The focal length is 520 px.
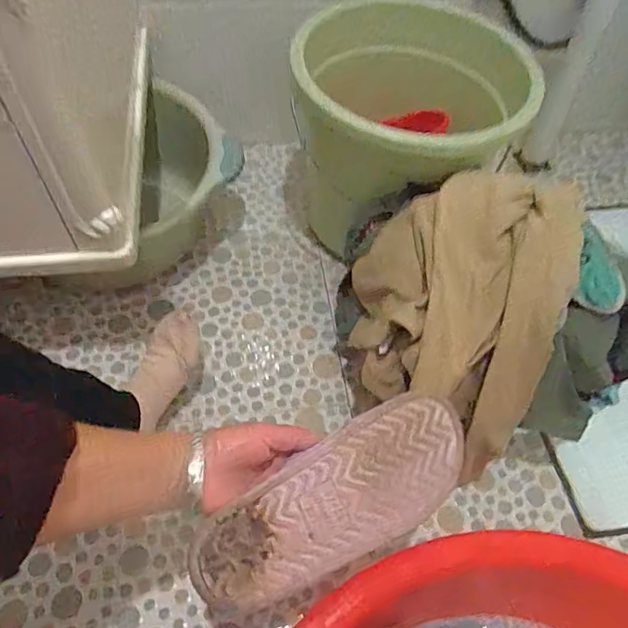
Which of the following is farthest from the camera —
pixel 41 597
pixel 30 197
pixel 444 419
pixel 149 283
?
pixel 149 283

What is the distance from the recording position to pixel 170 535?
60.2cm

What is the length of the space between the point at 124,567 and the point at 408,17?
0.83m

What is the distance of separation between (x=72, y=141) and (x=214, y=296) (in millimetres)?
289

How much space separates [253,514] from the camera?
0.39 metres

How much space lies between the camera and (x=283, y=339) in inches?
30.02

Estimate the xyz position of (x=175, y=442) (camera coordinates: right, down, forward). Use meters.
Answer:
(-0.102, 0.094, 0.381)

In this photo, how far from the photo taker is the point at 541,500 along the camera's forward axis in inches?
26.09

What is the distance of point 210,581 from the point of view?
1.238 feet

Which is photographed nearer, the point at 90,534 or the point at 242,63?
the point at 90,534

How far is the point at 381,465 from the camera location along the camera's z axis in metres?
0.41

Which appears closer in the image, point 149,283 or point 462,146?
point 462,146

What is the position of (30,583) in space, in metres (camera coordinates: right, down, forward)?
(-0.309, 0.293, 0.566)

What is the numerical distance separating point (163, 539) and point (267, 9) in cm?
75.0

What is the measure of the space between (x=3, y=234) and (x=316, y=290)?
0.43 metres

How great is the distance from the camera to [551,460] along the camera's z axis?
0.69m

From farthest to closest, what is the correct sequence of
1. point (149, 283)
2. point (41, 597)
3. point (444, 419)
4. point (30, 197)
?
point (149, 283) > point (41, 597) > point (30, 197) > point (444, 419)

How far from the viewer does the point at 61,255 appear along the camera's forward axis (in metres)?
0.55

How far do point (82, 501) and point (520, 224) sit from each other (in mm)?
458

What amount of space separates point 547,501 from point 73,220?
2.125 feet

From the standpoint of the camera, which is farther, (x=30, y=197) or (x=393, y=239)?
(x=393, y=239)

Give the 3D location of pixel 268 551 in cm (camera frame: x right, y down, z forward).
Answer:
(-3.4, 17.7, 38.8)

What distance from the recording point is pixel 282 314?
787mm
